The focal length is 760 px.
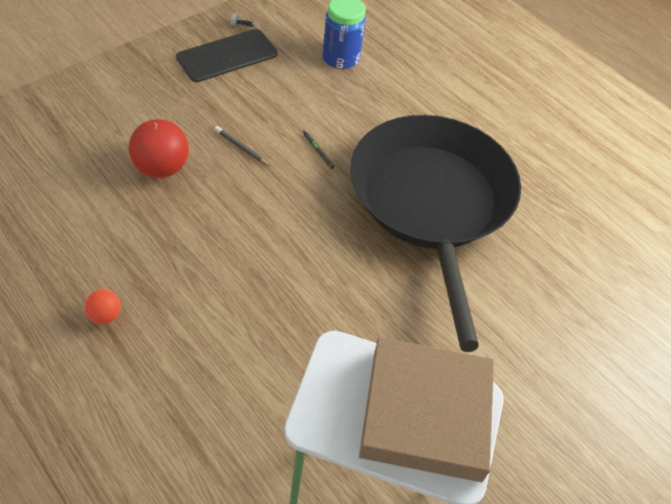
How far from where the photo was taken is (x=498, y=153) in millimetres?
1113

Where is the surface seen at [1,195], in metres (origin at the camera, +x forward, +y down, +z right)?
(1.033, -0.078, -0.462)

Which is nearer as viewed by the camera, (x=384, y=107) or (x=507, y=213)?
(x=507, y=213)

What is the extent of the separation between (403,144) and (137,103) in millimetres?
413

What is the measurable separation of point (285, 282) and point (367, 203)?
0.17 metres

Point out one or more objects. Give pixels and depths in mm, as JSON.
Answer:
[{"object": "phone", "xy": [225, 55], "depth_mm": 1237}, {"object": "box", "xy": [429, 410], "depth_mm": 609}, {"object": "jar", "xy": [344, 33], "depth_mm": 1188}, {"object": "pan", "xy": [437, 192], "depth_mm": 1102}]

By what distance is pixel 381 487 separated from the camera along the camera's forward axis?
83.8 cm

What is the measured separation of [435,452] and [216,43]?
0.88 m

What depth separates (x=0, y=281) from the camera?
37.41 inches

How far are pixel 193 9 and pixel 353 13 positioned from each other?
70.00 inches

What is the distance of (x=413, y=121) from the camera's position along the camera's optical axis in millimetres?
1137

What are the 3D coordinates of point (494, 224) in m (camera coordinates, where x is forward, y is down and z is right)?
(1.051, -0.038, 0.218)

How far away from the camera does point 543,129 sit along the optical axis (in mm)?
1207

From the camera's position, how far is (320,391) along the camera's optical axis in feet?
2.09

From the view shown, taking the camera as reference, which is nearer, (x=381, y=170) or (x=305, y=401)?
(x=305, y=401)

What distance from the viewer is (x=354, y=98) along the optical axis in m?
1.21

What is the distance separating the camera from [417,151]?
1.15m

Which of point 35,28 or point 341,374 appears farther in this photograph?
point 35,28
